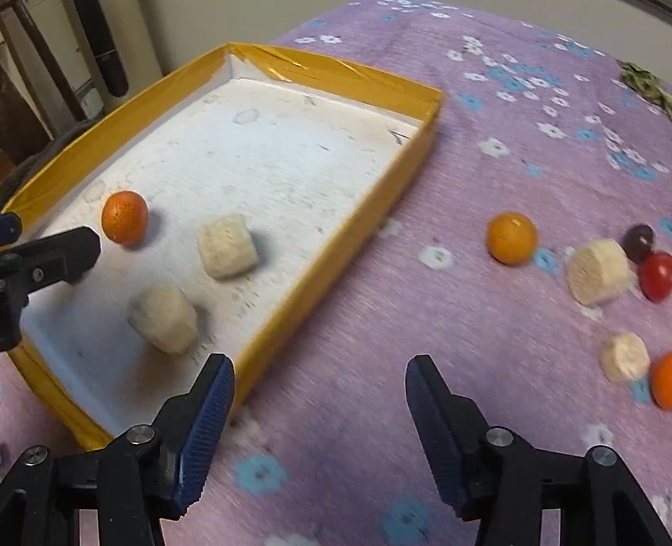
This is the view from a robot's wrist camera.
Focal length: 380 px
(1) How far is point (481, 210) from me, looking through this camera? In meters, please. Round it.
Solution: About 0.24 meters.
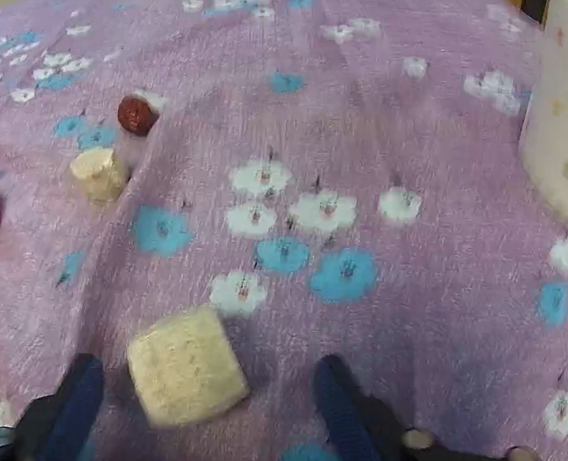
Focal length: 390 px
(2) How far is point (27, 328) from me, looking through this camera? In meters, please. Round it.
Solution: About 0.13 meters.
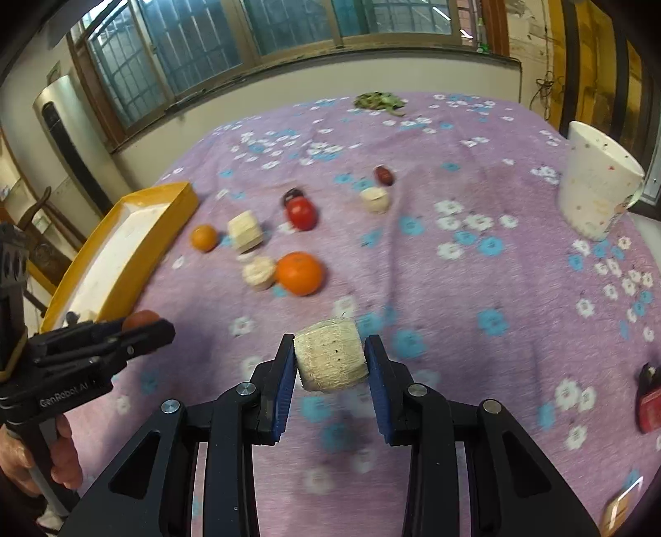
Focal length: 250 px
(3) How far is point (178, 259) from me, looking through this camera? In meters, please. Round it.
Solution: About 0.27 meters.
